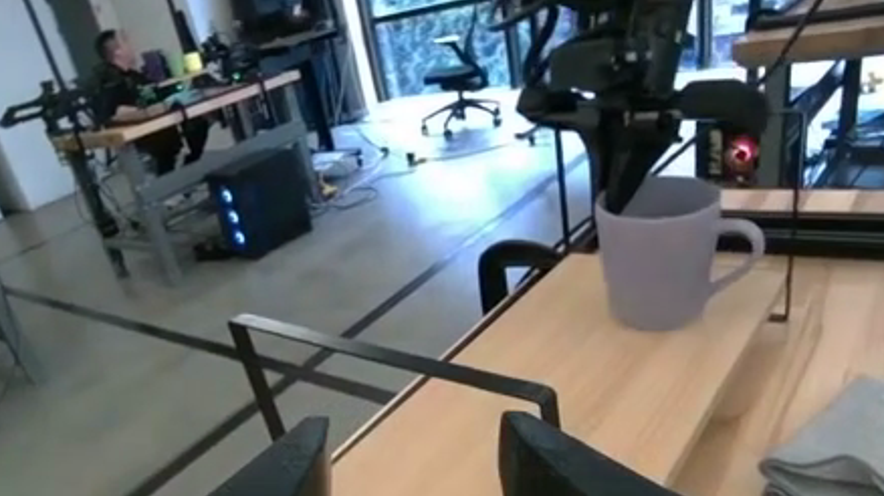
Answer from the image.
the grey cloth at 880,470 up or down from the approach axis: down
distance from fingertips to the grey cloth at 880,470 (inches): 15.2
